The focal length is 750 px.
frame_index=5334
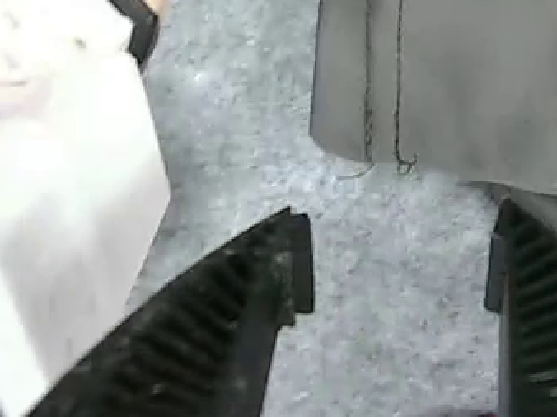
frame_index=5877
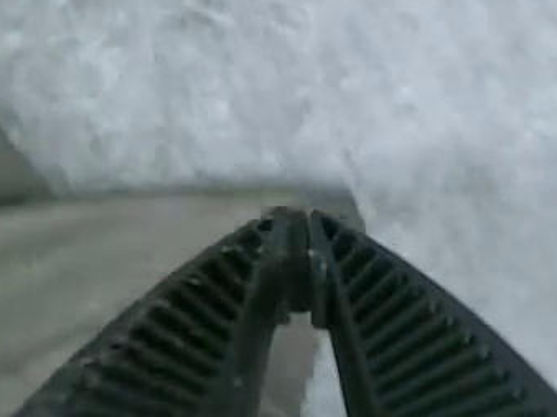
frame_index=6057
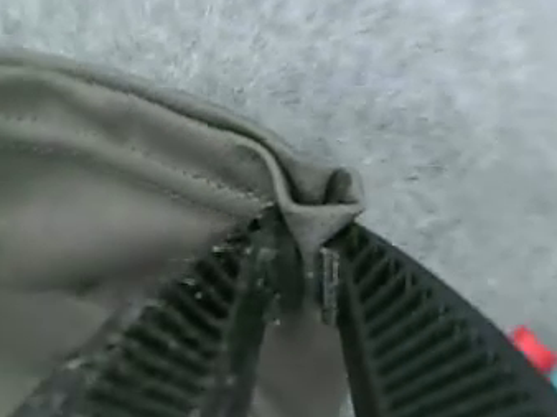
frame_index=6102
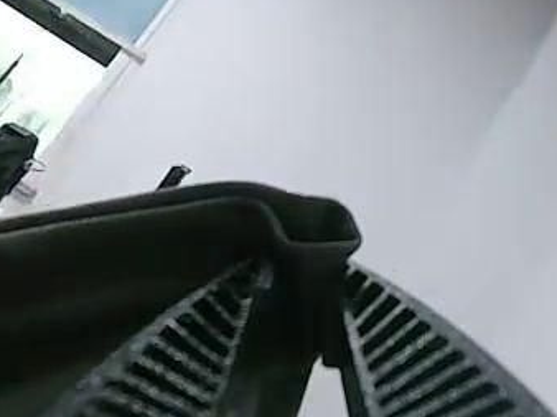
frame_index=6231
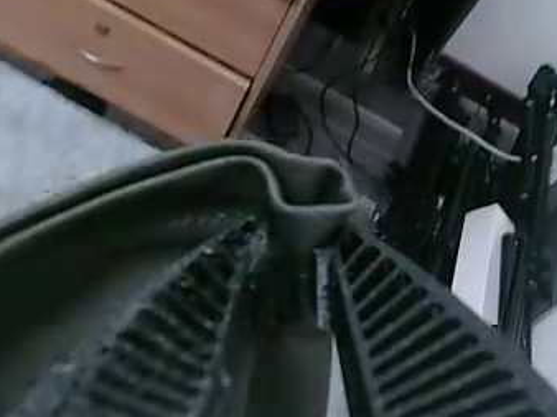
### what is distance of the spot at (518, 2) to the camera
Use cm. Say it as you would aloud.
one hundred thirty centimetres

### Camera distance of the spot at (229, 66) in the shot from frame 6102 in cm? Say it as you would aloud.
two hundred eleven centimetres

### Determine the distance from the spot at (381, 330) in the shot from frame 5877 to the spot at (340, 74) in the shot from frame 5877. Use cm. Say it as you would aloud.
seven centimetres

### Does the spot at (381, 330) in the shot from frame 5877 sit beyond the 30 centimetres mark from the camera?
no

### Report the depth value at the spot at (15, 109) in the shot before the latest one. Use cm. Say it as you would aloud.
two hundred nineteen centimetres

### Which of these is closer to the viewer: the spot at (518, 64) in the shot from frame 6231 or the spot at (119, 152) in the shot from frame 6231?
the spot at (119, 152) in the shot from frame 6231

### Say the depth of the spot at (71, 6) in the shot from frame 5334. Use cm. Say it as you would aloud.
seventeen centimetres

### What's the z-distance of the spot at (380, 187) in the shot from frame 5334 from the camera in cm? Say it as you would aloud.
twenty centimetres

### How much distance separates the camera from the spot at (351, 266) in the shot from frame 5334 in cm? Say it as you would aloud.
twenty-two centimetres

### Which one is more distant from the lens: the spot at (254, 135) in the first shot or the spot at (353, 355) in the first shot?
the spot at (353, 355) in the first shot

